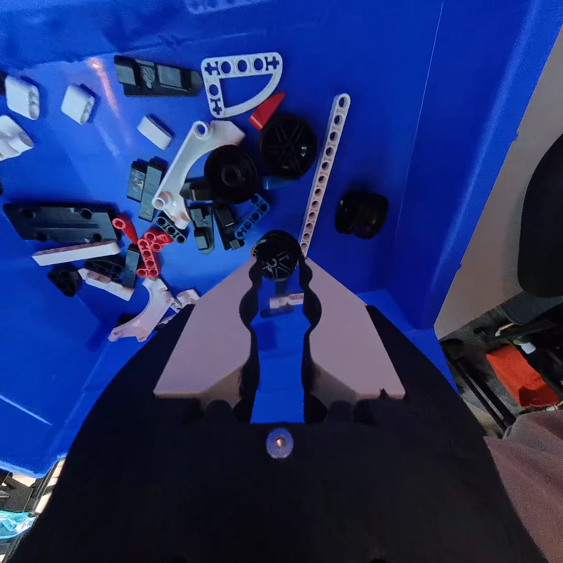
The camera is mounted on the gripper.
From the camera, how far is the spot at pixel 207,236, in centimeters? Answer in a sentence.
In camera coordinates, the spot at pixel 207,236 has a depth of 16.7 centimeters.
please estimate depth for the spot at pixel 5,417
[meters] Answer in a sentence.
The spot at pixel 5,417 appears at a camera distance of 0.137 meters.
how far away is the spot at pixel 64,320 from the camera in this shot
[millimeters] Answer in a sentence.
From the viewpoint of this photo, the spot at pixel 64,320 is 177 millimeters away.
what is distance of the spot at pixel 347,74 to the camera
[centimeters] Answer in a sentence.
Measured from the camera, the spot at pixel 347,74 is 12.5 centimeters away.
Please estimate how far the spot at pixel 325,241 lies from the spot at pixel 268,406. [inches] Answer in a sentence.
Between the spot at pixel 325,241 and the spot at pixel 268,406, the distance is 5.0 inches.
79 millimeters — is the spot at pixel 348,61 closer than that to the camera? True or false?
False
